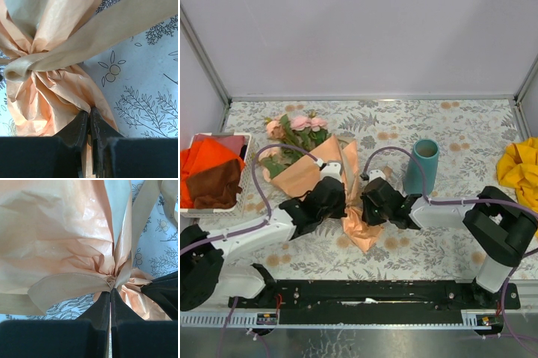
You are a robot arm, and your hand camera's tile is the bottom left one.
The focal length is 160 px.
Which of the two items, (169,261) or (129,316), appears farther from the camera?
(169,261)

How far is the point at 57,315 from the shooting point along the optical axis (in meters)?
0.210

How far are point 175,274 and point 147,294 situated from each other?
0.046 metres

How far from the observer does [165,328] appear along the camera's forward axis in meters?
0.030

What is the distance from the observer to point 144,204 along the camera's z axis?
0.670 ft

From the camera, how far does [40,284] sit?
18.9cm

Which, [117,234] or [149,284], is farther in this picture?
[149,284]

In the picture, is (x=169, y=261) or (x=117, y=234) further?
(x=169, y=261)

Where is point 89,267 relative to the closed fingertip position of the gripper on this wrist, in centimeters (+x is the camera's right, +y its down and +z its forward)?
(-2.0, -2.2, 3.3)

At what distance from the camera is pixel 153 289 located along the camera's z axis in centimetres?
17.5

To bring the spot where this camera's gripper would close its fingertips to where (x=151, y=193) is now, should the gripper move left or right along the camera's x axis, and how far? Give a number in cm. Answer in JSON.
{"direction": "right", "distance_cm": 6.4}

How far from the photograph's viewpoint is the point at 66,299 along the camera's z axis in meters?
0.192

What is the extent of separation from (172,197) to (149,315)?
0.169 m

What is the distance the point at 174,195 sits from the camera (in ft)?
0.685

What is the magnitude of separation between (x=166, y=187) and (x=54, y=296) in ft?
0.688

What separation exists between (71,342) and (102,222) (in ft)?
0.437

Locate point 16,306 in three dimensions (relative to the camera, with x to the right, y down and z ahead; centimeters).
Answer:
(-8.5, 4.5, 20.4)

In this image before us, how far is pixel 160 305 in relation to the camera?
0.183 meters

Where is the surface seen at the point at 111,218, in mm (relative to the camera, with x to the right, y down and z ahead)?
(21, -47, 146)

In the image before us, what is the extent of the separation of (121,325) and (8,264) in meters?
0.176

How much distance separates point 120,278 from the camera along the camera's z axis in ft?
0.458

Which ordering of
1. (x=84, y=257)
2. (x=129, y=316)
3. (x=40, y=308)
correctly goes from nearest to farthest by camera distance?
1. (x=129, y=316)
2. (x=84, y=257)
3. (x=40, y=308)

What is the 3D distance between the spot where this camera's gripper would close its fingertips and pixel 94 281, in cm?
1.8

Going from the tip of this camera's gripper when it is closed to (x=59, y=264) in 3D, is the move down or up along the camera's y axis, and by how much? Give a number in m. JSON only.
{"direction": "up", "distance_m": 0.025}

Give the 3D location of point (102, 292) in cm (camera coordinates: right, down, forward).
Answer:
(1.1, 1.9, 12.8)

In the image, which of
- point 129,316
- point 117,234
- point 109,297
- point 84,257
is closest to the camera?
point 129,316
